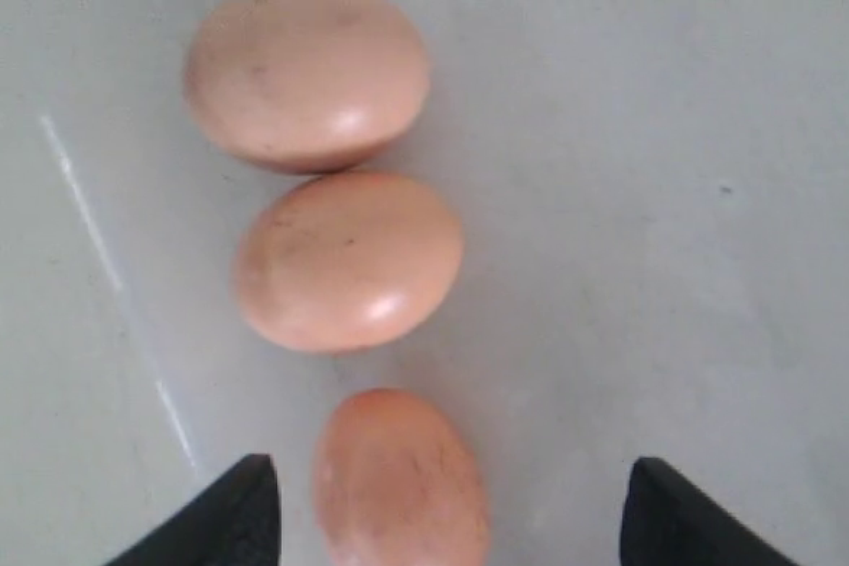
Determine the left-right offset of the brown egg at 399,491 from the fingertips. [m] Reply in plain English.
Probably 0.011 meters to the left.

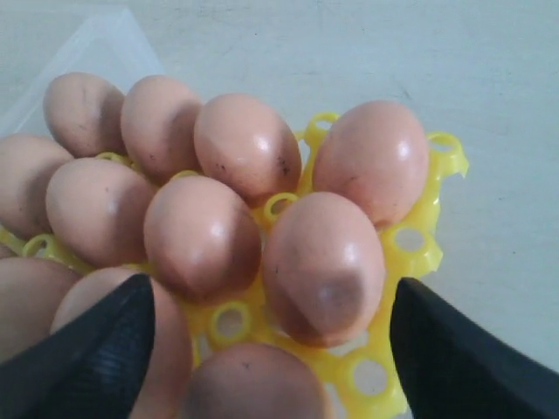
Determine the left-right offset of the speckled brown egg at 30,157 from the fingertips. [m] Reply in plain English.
Probably 0.106 meters to the left.

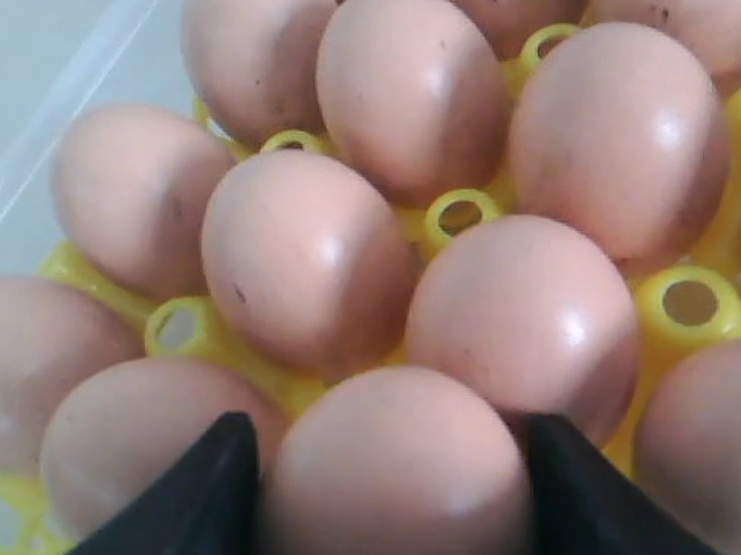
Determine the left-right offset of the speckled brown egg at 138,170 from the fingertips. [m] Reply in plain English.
Probably 0.056 meters to the left.

